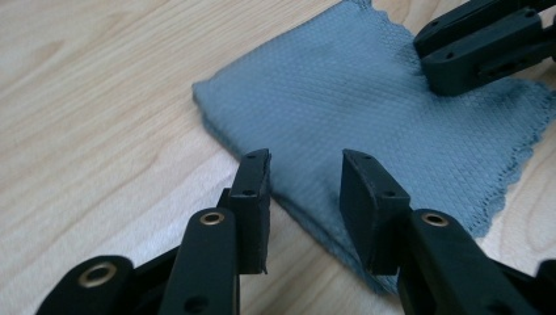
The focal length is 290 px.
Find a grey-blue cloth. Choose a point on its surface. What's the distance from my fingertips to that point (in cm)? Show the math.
Where the fingertips would meet: at (302, 176), depth ≈ 11.4 cm
Grey-blue cloth: at (325, 92), depth ≈ 12.3 cm
Forward = object depth - fingertip depth = 12.3 - 11.4 = 0.9 cm
Right of the fingertips ≈ 1.1 cm
Down from the fingertips ≈ -3.6 cm
Total distance = √(forward² + right² + down²) = √(0.9² + 1.1² + (-3.6)²) = 3.9 cm
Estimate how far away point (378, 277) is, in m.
0.095
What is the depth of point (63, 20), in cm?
16.0
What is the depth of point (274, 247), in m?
0.104
